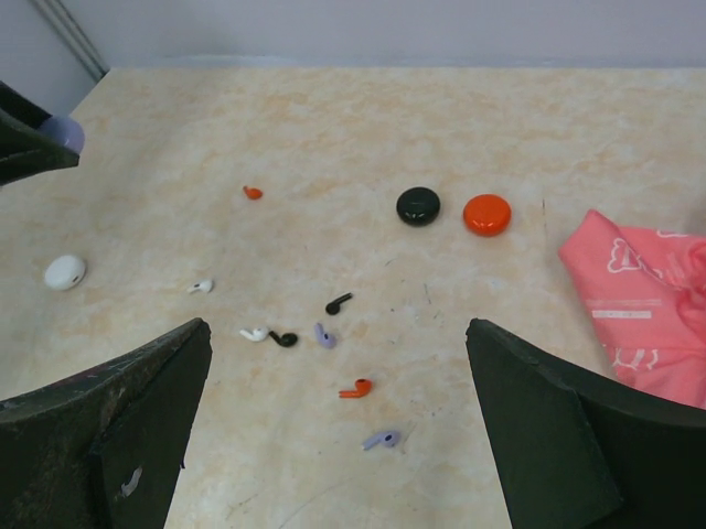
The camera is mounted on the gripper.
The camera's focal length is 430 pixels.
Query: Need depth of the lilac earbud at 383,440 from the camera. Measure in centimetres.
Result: 36.9 cm
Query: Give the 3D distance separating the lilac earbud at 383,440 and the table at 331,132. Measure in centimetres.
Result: 41.3 cm
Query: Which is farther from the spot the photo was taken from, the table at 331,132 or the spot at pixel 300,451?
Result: The table at 331,132
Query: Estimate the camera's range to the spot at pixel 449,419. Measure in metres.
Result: 0.368 m
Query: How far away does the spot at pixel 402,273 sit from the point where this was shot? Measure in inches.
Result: 17.9 in
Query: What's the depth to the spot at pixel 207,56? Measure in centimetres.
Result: 77.7 cm
